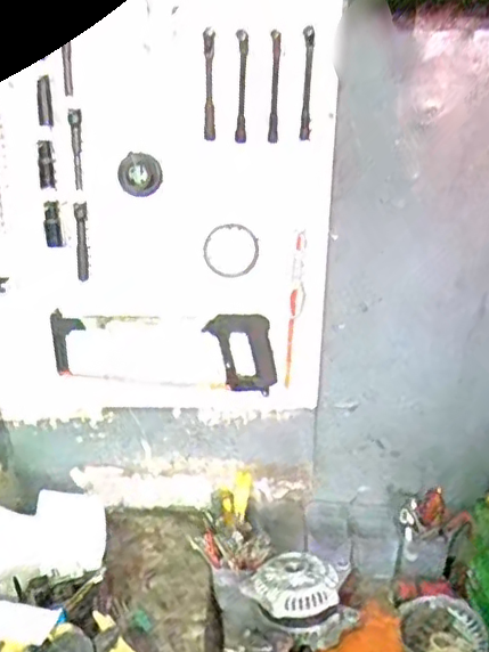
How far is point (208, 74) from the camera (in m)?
1.030
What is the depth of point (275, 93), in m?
1.024
